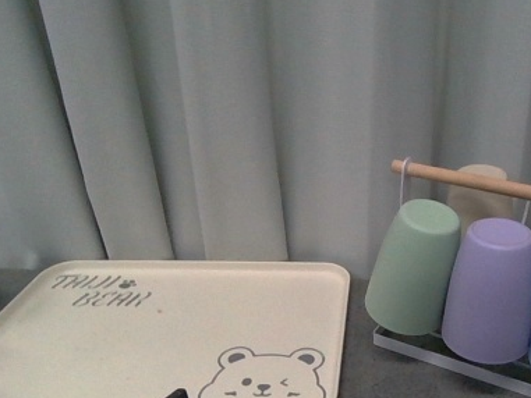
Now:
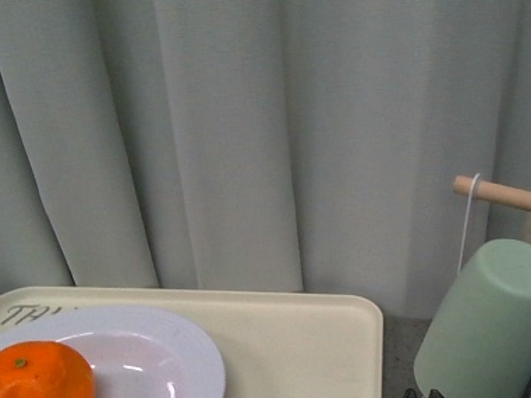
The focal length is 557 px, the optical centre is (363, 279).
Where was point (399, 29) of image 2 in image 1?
[351, 55]
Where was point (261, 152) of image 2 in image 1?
[253, 147]
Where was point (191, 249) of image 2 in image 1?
[200, 227]
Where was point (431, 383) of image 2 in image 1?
[374, 304]
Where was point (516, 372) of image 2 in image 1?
[430, 290]
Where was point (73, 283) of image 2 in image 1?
[106, 256]
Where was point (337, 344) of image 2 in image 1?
[315, 297]
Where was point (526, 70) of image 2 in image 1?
[451, 82]
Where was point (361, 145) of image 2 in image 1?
[329, 141]
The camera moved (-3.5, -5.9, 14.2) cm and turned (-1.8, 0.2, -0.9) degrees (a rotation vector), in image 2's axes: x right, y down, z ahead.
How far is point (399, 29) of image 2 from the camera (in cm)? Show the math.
Same point in image 1: (351, 55)
Lens distortion: small
Without the rotation = (351, 55) rotated by (1.8, -0.2, 0.9) degrees = (353, 34)
Shift in x = 353 - 399 = -46 px
Pixels from centre = 353 - 363 = -10 px
Depth = (focal length * move right - pixels from centre * move ahead) / shift = (557 * (-3.5) - (-10) * 14.2) / (-46) = (-1949.5 - (-142)) / (-46) = -1807.5 / (-46) = 39.3 cm
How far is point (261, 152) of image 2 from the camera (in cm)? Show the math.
Same point in image 1: (253, 147)
Lens distortion: small
Without the rotation = (253, 147) rotated by (1.8, -0.2, 0.9) degrees = (252, 127)
Shift in y = 127 - 152 = -25 px
Pixels from centre = 127 - 279 = -152 px
Depth = (focal length * move down - pixels from centre * move ahead) / shift = (557 * (-5.9) - (-152) * 14.2) / (-25) = (-3286.3 - (-2158.4)) / (-25) = -1127.9 / (-25) = 45.1 cm
